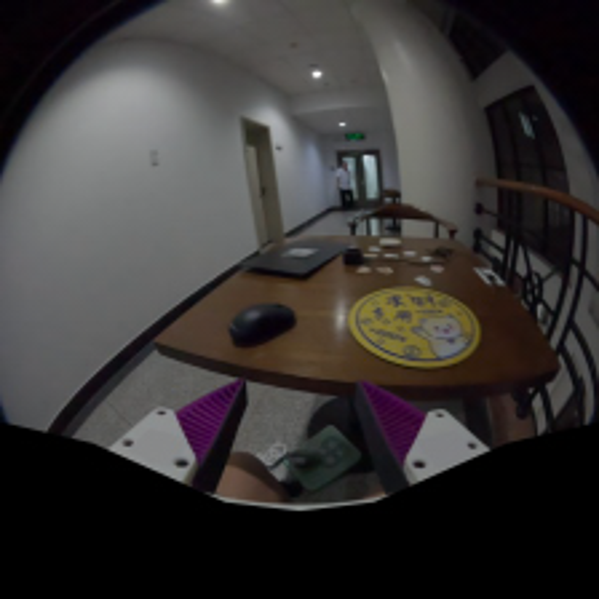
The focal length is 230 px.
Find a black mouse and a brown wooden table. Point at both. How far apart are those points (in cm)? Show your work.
Black mouse: at (260, 322), depth ~ 27.1 cm
Brown wooden table: at (308, 343), depth ~ 26.2 cm
Offset in the image plane ~ 6.1 cm
Depth offset = 27.1 - 26.2 = 0.9 cm
Straight-line distance = sqrt(offset in the image plane**2 + depth offset**2) = sqrt(6.1**2 + 0.9**2) = 6.2 cm
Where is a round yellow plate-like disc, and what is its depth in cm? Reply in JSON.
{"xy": [415, 327], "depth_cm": 25.5}
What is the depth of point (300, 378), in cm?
22.0
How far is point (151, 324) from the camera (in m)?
1.446
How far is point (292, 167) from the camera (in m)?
3.548
